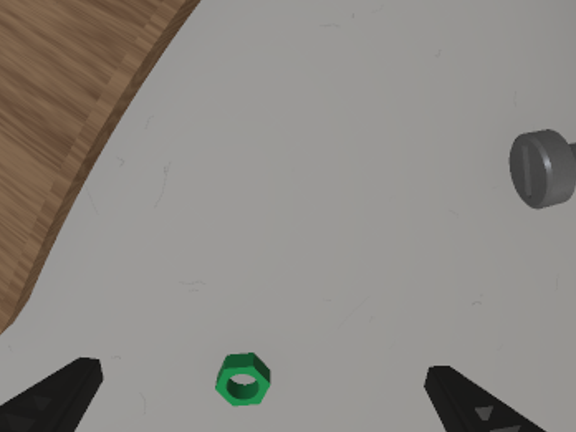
With the gripper as reference, the bolt near x=553, y=164 sits to the right.
Relative to where the gripper currently aims, the surface at x=495, y=164 lies 0.072m right and 0.049m up.
Relative to where the gripper currently aims, the nut near x=237, y=389 lies 0.009m left and 0.029m down.
The lateral move that lines the hand up with the surface at x=98, y=67 is 0.047m left.
